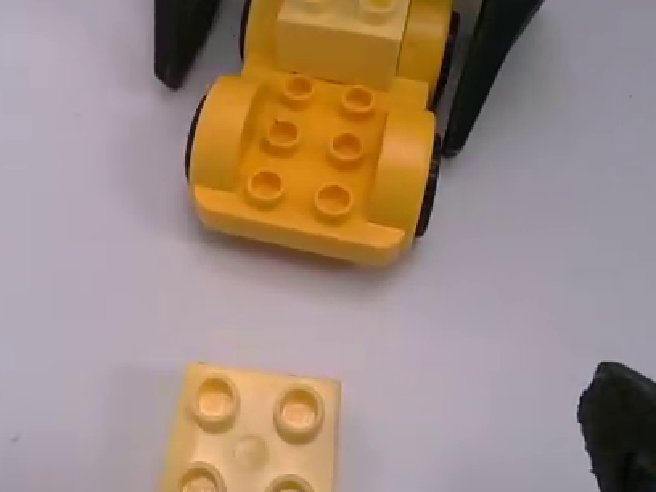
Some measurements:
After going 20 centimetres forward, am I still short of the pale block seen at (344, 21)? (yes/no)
No.

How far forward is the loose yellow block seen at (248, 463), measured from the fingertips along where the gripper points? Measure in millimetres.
10 millimetres.

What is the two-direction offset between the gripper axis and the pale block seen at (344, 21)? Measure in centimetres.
Right by 1.7 centimetres; up by 3.7 centimetres.

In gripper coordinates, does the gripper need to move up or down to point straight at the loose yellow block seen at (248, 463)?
Down.

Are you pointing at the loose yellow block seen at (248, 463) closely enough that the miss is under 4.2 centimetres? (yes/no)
Yes.

